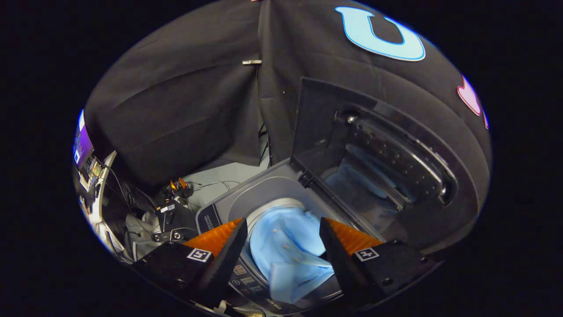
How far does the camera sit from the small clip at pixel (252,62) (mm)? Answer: 601 mm.
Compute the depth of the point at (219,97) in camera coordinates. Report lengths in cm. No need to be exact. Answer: 69 cm.
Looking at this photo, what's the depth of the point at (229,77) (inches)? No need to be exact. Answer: 25 in.
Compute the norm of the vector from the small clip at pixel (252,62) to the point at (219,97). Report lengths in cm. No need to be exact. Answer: 30 cm.
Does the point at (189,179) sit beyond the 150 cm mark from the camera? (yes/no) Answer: No.
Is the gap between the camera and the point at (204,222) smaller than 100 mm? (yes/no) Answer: No.
